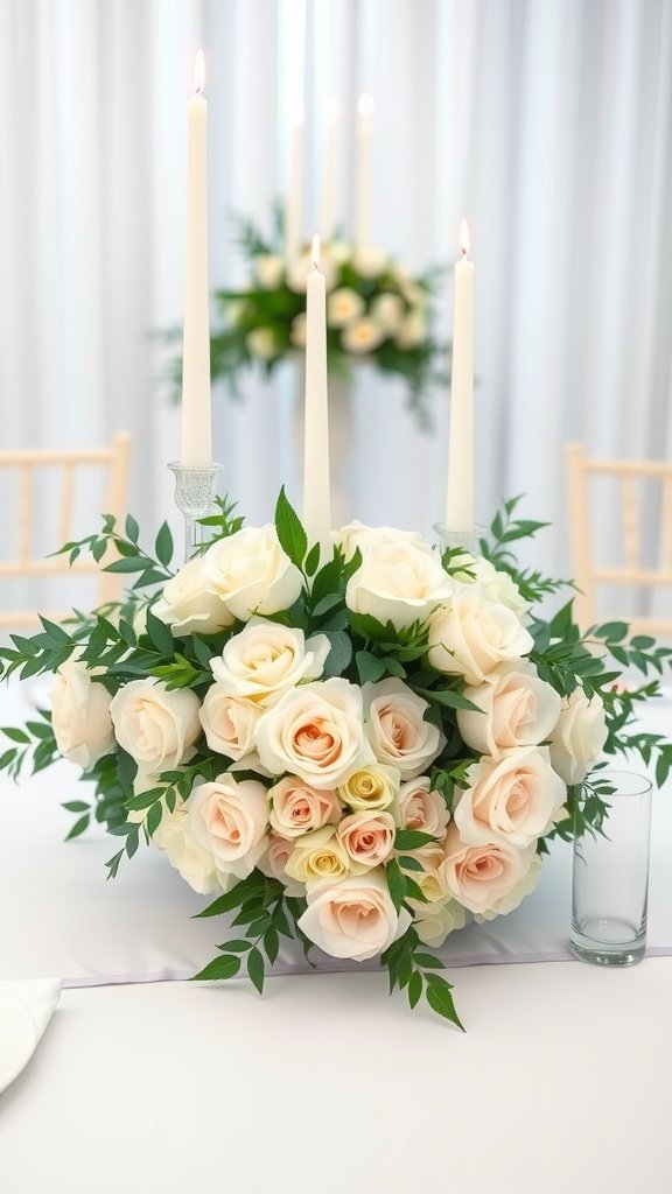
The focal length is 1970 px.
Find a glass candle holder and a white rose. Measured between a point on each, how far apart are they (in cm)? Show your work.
Glass candle holder: pixel (614, 877), depth ≈ 138.8 cm
White rose: pixel (268, 661), depth ≈ 133.6 cm
Offset in the image plane ≈ 28.6 cm
Depth offset = 138.8 - 133.6 = 5.2 cm
Total distance = √(offset in the image plane² + depth offset²) = √(28.6² + 5.2²) = 29.1 cm
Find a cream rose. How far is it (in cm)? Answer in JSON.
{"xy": [316, 734], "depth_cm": 131.7}
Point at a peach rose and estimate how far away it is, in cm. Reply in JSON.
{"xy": [352, 917], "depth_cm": 132.2}
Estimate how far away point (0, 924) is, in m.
1.454
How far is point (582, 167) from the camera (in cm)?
382.1
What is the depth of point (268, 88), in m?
3.576
